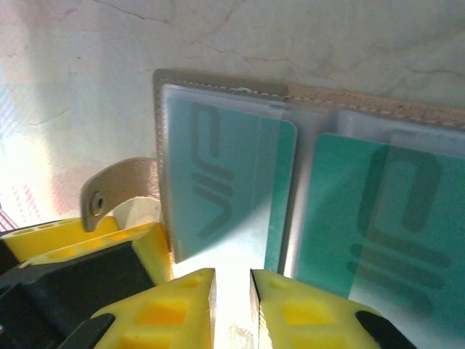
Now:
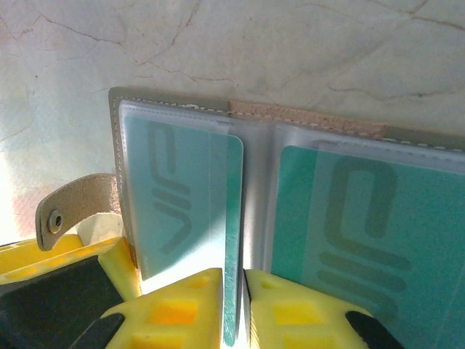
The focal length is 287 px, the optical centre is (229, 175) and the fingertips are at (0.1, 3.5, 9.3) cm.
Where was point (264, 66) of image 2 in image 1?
[331, 45]
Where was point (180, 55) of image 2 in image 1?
[234, 33]
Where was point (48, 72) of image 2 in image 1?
[91, 53]
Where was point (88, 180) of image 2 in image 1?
[127, 164]
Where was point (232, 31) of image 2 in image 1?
[295, 5]
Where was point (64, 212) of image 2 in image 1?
[105, 195]
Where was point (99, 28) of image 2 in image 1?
[145, 5]
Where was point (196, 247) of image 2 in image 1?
[235, 233]
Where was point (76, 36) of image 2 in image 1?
[121, 15]
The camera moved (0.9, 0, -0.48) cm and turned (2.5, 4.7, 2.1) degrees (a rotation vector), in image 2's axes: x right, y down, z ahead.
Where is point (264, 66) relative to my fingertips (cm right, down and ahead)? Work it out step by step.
Same point in image 1: (331, 45)
Lens distortion: small
Without the rotation = (331, 45) rotated by (-2.5, -4.7, -2.1) degrees = (299, 60)
Disparity in x = 299 − 264 = 35 px
Pixels from centre = 299 − 229 = 70 px
Depth = (focal length × move right − pixels from centre × move ahead) / disparity = (287 × 0.9 − 70 × (-0.48)) / 35 = (258.3 − (-33.6)) / 35 = 291.9 / 35 = 8.3 cm
Right of the camera = (x − centre x) × depth / focal length = (264 − 229) × 8.3 / 287 = 1.0 cm
Down from the camera = (y − centre y) × depth / focal length = (66 − 175) × 8.3 / 287 = -3.2 cm
Offset = (right, down, depth) − fingertips = (1.0, -3.2, 8.3) − (0.1, 3.5, 9.3) = (0.9, -6.7, -1.0) cm
Would closing now pinch that exact spot? no
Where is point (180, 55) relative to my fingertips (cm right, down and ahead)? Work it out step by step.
Same point in image 1: (234, 33)
Lens distortion: small
Without the rotation = (234, 33) rotated by (-2.5, -4.7, -2.1) degrees = (206, 48)
Disparity in x = 206 − 180 = 26 px
Pixels from centre = 206 − 229 = -23 px
Depth = (focal length × move right − pixels from centre × move ahead) / disparity = (287 × 0.9 − (-23) × (-0.48)) / 26 = (258.3 − 11.04) / 26 = 247.26 / 26 = 9.5 cm
Right of the camera = (x − centre x) × depth / focal length = (180 − 229) × 9.5 / 287 = -1.6 cm
Down from the camera = (y − centre y) × depth / focal length = (55 − 175) × 9.5 / 287 = -4.0 cm
Offset = (right, down, depth) − fingertips = (-1.6, -4.0, 9.5) − (0.1, 3.5, 9.3) = (-1.7, -7.5, 0.2) cm
Would closing now pinch that exact spot? no
